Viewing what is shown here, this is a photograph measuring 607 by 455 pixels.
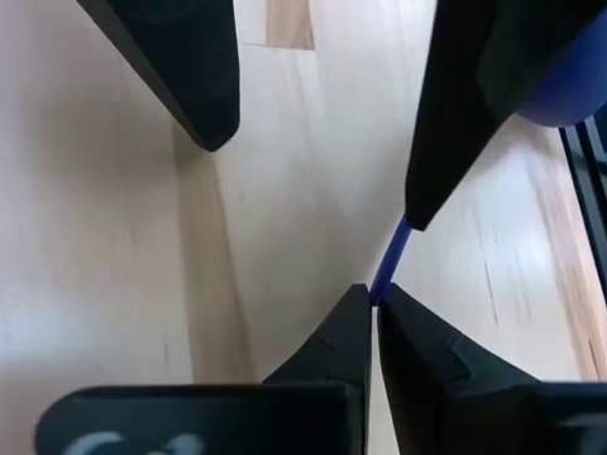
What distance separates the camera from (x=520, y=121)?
15.3cm

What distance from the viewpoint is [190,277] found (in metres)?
0.11

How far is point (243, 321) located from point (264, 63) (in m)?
0.08

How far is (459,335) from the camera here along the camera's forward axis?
0.237 ft

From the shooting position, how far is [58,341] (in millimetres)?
95

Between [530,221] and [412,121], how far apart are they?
0.06 metres

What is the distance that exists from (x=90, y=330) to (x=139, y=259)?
1.9 cm

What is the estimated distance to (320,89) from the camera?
0.432ft

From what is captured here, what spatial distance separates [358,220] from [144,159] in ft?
0.20

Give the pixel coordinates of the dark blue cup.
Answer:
(597,57)

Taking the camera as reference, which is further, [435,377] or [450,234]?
[450,234]

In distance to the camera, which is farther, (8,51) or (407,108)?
(407,108)

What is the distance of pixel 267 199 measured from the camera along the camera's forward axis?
0.384ft

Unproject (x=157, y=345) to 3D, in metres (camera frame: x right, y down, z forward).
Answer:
(-0.034, 0.028, 0.099)

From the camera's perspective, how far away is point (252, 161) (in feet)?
0.39

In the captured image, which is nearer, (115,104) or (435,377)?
(435,377)

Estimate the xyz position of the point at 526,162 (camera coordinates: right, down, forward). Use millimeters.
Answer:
(84, -25, 148)

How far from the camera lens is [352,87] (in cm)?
13.5
